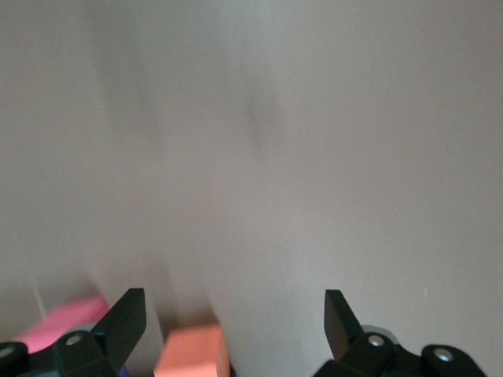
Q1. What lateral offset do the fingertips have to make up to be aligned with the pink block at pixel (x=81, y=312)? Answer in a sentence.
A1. The off-center distance of the pink block at pixel (x=81, y=312) from the gripper centerline is 171 mm to the left.

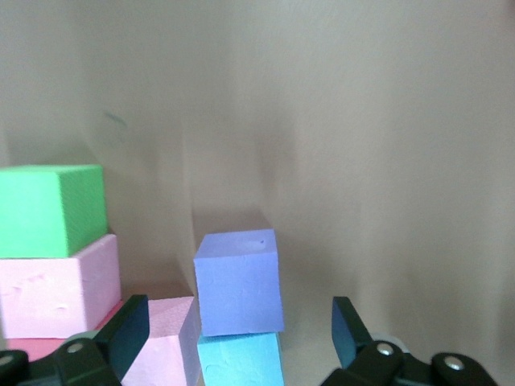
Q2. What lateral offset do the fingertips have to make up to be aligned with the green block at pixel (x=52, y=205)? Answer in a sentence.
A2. The off-center distance of the green block at pixel (x=52, y=205) from the gripper centerline is 128 mm to the left.

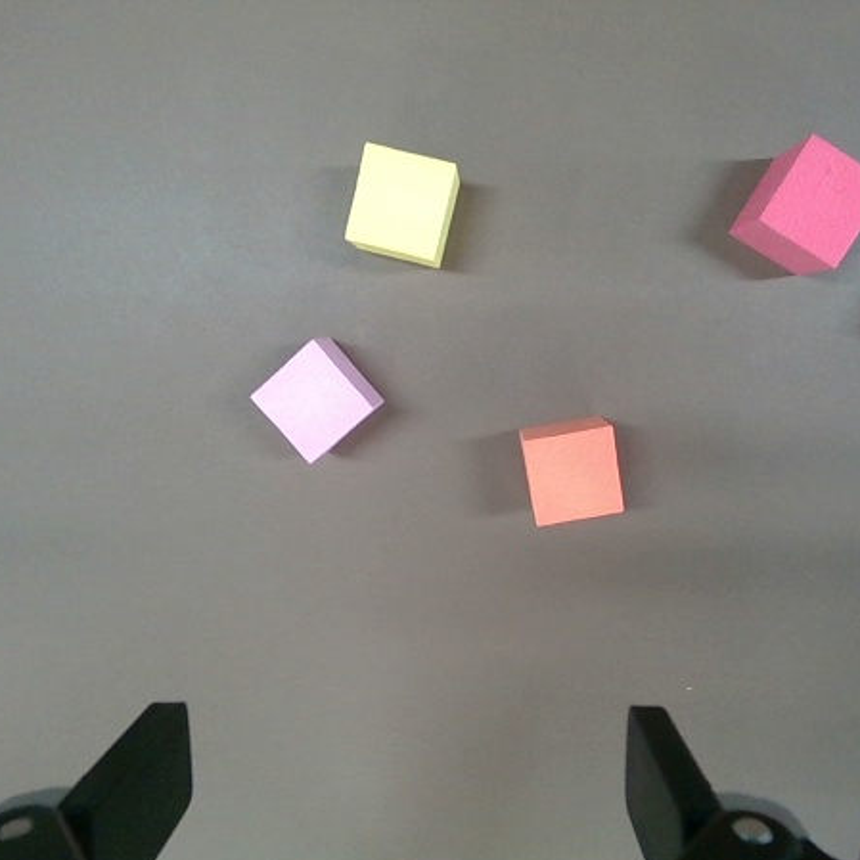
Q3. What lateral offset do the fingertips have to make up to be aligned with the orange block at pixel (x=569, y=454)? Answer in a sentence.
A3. The off-center distance of the orange block at pixel (x=569, y=454) from the gripper centerline is 87 mm to the right.

